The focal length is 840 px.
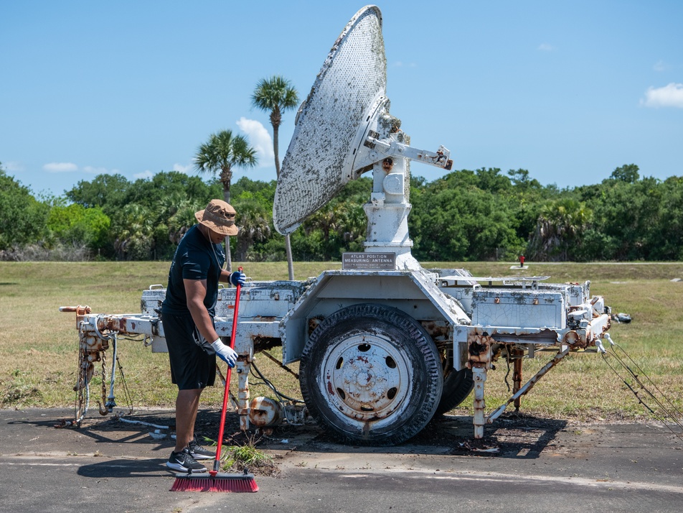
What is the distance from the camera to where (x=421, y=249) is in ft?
184

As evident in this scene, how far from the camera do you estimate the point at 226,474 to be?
19.0 feet

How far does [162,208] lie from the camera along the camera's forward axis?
6115 cm

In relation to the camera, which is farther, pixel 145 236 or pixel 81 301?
pixel 145 236

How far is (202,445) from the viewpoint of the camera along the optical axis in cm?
749

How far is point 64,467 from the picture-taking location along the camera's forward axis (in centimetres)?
649

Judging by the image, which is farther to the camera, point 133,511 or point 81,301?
point 81,301

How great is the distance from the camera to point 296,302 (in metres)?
7.71

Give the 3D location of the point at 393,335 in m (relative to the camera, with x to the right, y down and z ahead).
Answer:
(0.45, 0.68, 7.27)

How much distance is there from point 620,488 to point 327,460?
224 cm

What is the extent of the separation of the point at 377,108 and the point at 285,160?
42.0 inches

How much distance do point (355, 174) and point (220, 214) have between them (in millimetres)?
2278

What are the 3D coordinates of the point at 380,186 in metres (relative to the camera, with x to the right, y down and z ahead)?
(0.39, -0.69, 8.33)

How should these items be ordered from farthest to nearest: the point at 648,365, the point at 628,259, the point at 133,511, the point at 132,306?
the point at 628,259
the point at 132,306
the point at 648,365
the point at 133,511

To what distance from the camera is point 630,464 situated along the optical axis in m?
6.62

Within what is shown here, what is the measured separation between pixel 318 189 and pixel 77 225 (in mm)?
67724

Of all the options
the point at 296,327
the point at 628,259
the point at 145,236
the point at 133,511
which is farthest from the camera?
the point at 145,236

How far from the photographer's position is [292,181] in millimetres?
8066

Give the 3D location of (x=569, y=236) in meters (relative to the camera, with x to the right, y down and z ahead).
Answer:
(14.27, -1.24, 52.69)

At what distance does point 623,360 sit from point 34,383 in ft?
27.8

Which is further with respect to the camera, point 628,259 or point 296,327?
point 628,259

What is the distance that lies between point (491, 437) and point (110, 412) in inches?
162

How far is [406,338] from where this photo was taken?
23.8 ft
